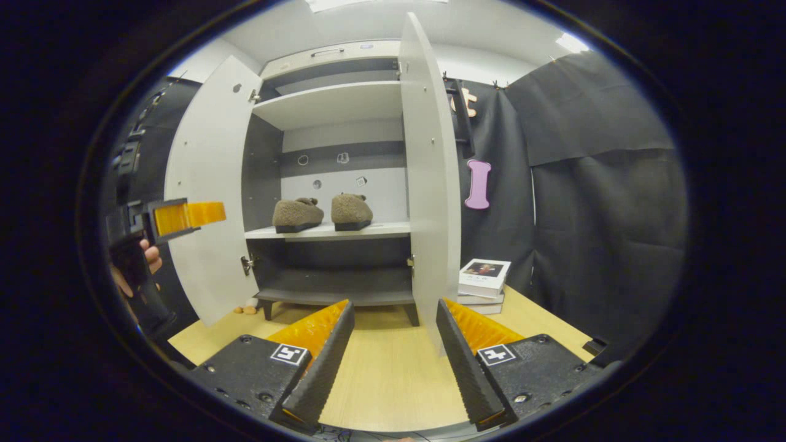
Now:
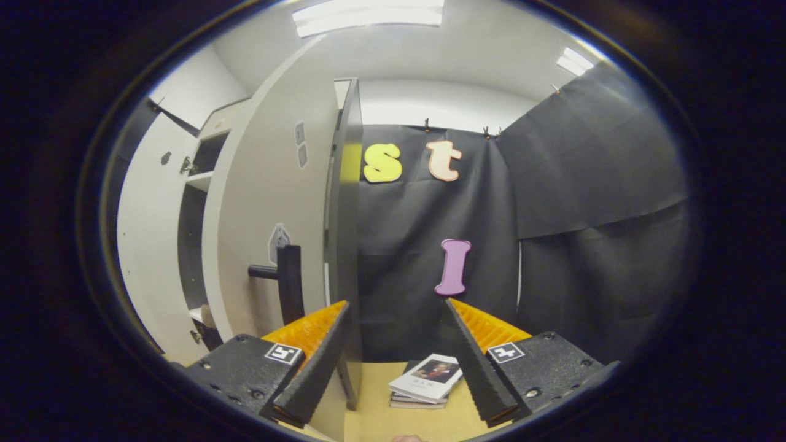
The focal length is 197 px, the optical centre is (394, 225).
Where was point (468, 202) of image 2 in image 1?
[486, 134]
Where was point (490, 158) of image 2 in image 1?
[501, 103]
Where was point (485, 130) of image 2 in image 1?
[494, 83]
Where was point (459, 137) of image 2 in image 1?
[473, 86]
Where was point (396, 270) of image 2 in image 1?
hidden
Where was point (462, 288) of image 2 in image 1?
[486, 204]
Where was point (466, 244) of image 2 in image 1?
[488, 165]
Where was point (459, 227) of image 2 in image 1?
[480, 153]
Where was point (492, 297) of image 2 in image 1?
[512, 213]
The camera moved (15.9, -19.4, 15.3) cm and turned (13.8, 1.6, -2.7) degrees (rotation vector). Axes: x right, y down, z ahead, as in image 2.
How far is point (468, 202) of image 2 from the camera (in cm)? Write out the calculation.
Same point in image 1: (486, 134)
Lens distortion: too large to triangulate
Depth by eye ≈ 84.3 cm
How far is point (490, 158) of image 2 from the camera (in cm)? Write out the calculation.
Same point in image 1: (501, 103)
Lens distortion: too large to triangulate
Depth by eye ≈ 88.2 cm
